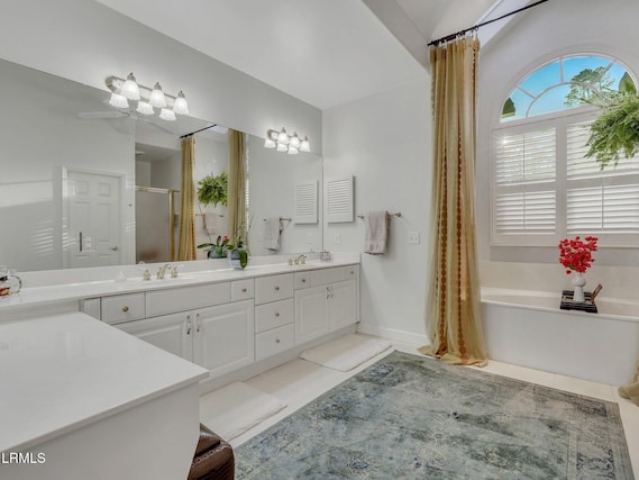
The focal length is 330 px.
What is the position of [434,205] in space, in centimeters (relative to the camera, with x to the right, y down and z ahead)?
(103, -31, 303)

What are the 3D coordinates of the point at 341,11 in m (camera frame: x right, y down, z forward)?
(0.15, -1.54, 2.26)

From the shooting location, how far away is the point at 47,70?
1.93m

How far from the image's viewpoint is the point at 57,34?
6.47 feet

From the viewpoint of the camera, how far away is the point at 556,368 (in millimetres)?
2621

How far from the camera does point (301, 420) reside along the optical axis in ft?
6.44

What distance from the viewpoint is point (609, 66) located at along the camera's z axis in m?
3.15

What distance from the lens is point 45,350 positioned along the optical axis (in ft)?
3.19

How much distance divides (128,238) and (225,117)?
4.43 ft

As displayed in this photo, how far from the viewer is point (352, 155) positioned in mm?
3716

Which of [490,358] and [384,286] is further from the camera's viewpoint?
[384,286]

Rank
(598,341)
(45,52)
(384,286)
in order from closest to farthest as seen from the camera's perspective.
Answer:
(45,52) < (598,341) < (384,286)

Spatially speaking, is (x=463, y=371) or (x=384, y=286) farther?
(x=384, y=286)

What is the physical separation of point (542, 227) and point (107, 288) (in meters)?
3.80

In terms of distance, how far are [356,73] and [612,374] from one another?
124 inches

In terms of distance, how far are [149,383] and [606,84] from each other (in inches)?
168

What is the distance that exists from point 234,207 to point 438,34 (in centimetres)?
242

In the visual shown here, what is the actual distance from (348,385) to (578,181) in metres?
2.89

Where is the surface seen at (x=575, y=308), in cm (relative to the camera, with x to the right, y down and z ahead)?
(200, 54, 263)

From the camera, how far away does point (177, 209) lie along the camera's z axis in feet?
8.50

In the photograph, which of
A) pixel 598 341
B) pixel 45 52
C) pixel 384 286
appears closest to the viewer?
pixel 45 52

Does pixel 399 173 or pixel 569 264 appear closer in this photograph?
pixel 569 264

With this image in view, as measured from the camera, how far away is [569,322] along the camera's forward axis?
2569 mm
